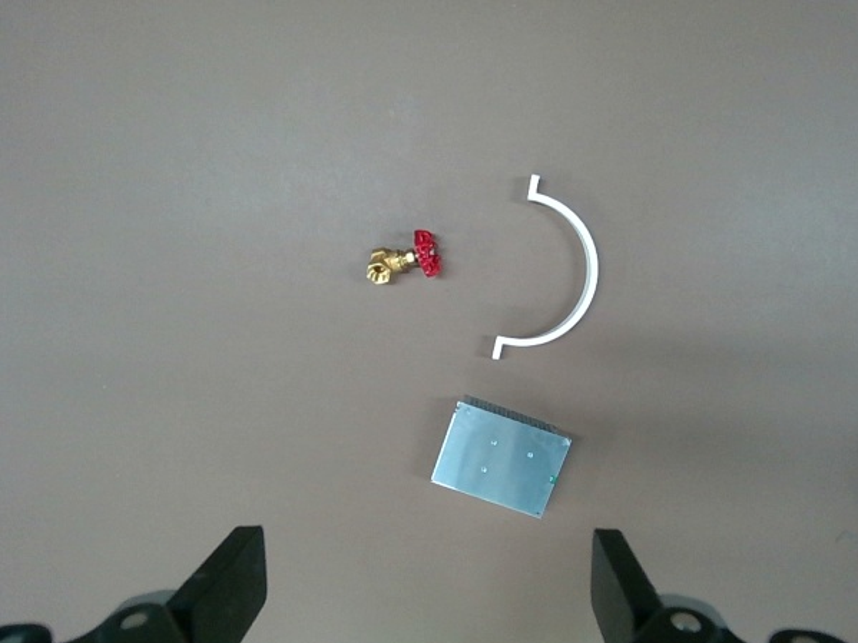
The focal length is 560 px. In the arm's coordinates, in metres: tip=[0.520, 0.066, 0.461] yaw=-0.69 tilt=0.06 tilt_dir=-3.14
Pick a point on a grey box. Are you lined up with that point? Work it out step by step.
Grey box: at (502, 457)
Where the gripper would land: (474, 352)
Error right in the image: about 0.030 m
Error up in the image: about -0.112 m
Image right, in the arm's axes = (cos(yaw), sin(yaw)) = (cos(-0.69), sin(-0.69)) = (0.771, -0.637)
Image up, in the arm's axes = (-sin(yaw), cos(yaw)) = (0.637, 0.771)
Move = error right * image right + error up * image up = 0.030 * (0.771, -0.637) + (-0.112) * (0.637, 0.771) = (-0.048, -0.105) m
Goal = tip + move = (0.520, 0.066) + (-0.048, -0.105) = (0.472, -0.039) m
Distance to move = sqrt((-0.048)^2 + (-0.105)^2) = 0.115 m
Lined up (within 0.02 m)? 0.115 >= 0.02, so no
